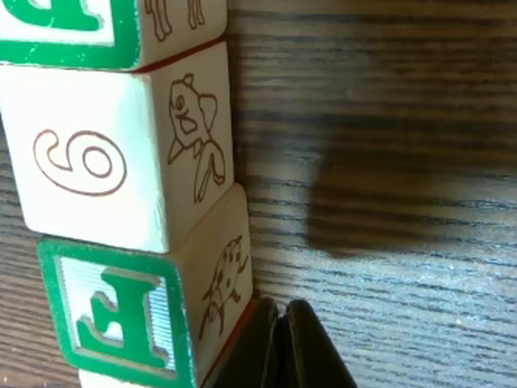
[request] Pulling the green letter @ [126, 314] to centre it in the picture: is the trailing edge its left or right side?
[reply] Left
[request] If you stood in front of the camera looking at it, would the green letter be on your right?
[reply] Yes
